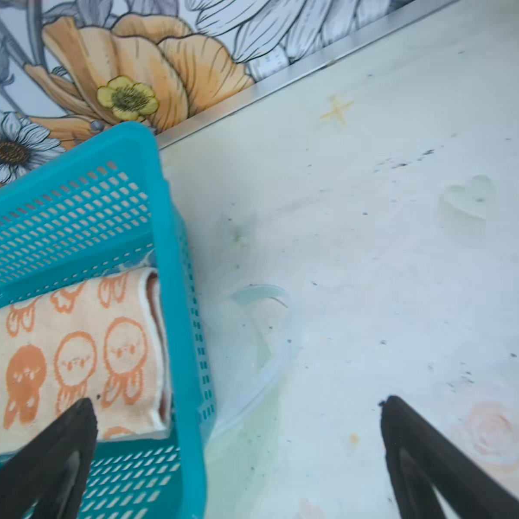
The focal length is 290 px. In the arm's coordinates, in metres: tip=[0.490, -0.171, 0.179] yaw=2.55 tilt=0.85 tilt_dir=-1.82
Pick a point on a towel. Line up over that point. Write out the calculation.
Towel: pixel (50, 359)
Spot straight below the gripper: (307, 379)
Offset right in the image ≈ -0.229 m
Offset up in the image ≈ 0.015 m
Image right, in the arm's axes = (cos(yaw), sin(yaw)) = (cos(2.55), sin(2.55)) = (-0.830, 0.558)
Image up, in the arm's axes = (-sin(yaw), cos(yaw)) = (-0.558, -0.830)
Move = offset right * image right + offset up * image up = -0.229 * (-0.830, 0.558) + 0.015 * (-0.558, -0.830) = (0.182, -0.140) m
Goal = tip + move = (0.490, -0.171) + (0.182, -0.140) = (0.672, -0.311) m
Distance to move = sqrt(0.182^2 + (-0.140)^2) = 0.230 m
Lined up to begin with (within 0.02 m)? 0.230 >= 0.02, so no
